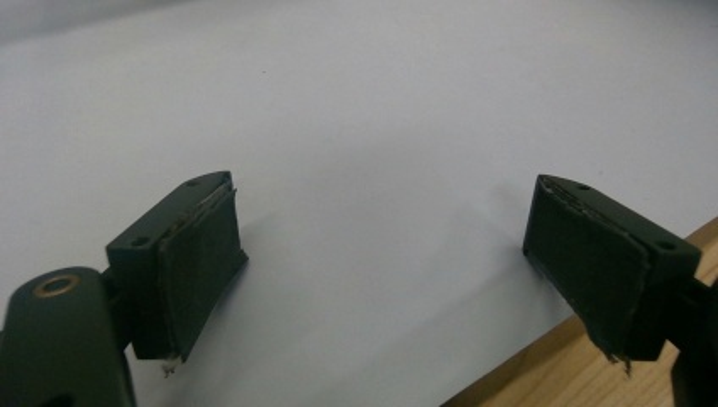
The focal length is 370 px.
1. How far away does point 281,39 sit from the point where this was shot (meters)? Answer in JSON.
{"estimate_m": 0.159}
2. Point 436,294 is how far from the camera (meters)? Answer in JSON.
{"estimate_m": 0.097}
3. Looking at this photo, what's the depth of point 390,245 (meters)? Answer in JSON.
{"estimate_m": 0.105}
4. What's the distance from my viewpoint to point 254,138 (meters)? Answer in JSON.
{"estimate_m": 0.126}
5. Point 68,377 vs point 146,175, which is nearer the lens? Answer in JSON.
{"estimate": "point 68,377"}
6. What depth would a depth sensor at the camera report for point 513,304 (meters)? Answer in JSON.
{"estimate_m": 0.096}
